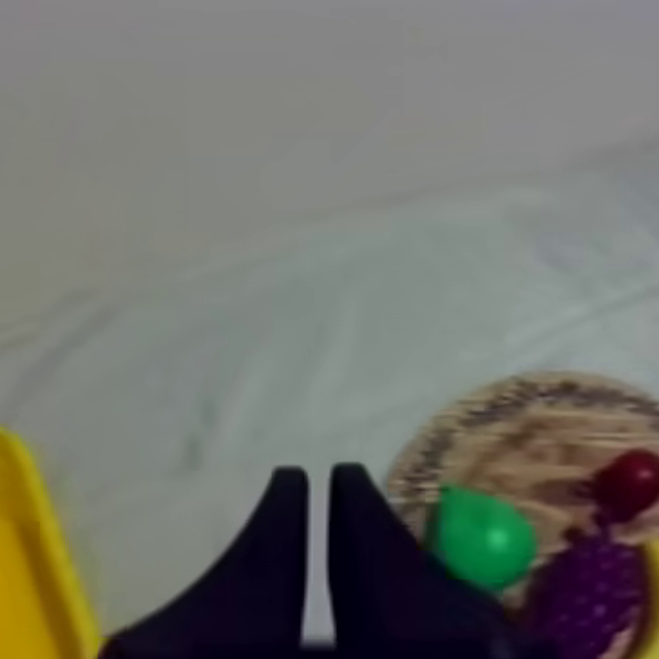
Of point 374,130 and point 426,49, point 426,49 is higher.
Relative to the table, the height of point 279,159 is 0.09 metres.
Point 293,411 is 0.00 metres above the table.
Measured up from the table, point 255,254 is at 0.00 metres.
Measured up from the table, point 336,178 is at 0.05 metres.
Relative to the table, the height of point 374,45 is 0.19 metres.
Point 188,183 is 0.09 metres above the table.
